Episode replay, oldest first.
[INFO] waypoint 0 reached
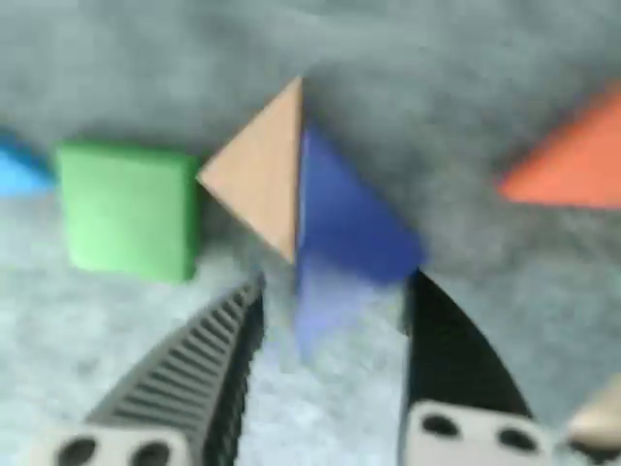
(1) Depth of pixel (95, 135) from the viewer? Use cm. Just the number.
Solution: 11.0
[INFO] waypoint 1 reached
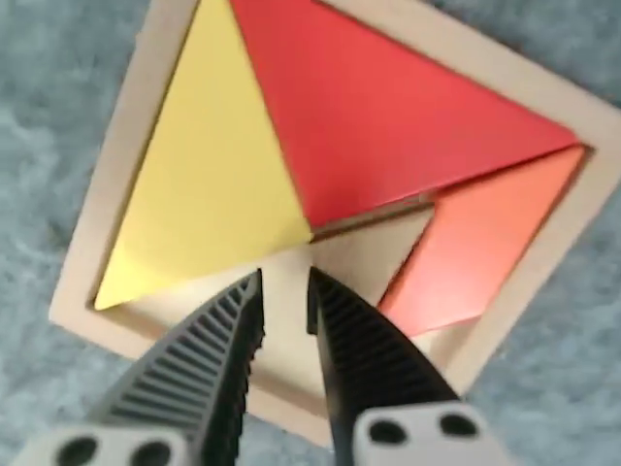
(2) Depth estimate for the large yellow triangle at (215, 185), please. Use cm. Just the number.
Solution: 11.2
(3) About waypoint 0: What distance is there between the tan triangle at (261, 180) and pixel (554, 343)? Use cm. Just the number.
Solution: 9.9
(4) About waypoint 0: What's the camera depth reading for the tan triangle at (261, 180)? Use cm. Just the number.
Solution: 10.9
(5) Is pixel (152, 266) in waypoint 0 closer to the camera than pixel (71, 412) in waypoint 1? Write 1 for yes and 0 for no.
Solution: 1
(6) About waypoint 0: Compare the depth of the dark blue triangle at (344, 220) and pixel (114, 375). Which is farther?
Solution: pixel (114, 375)
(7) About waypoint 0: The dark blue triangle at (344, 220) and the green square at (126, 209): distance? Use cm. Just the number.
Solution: 5.5
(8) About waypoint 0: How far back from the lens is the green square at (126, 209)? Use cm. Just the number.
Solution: 11.2
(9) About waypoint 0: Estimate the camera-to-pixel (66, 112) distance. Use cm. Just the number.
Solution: 10.8
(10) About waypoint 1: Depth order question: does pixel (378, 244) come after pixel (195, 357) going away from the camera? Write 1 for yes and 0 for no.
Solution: 1
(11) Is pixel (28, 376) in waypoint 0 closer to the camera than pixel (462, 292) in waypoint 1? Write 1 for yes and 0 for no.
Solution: 0
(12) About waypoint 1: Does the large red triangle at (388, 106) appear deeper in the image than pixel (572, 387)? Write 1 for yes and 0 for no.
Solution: 0
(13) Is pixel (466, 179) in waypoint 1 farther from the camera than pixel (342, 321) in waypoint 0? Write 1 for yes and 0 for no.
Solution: 0
